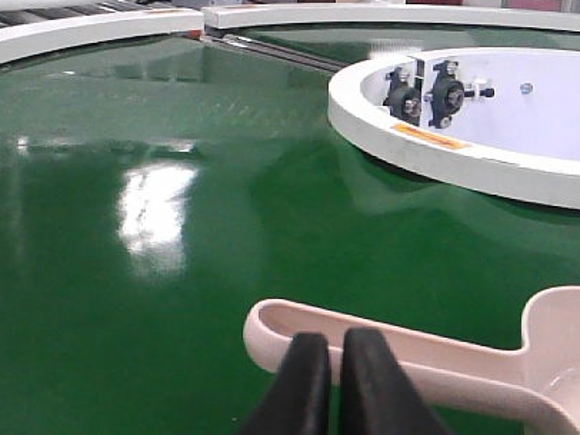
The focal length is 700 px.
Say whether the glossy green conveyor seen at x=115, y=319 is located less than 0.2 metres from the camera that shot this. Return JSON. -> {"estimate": false}
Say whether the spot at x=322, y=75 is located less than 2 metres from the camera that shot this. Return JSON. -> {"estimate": true}
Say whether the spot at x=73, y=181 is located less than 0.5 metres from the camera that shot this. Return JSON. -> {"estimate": false}
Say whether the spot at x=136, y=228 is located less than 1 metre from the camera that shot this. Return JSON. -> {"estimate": true}
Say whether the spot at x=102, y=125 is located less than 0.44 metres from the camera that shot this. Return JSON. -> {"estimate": false}
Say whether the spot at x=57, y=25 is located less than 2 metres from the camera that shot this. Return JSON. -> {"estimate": true}
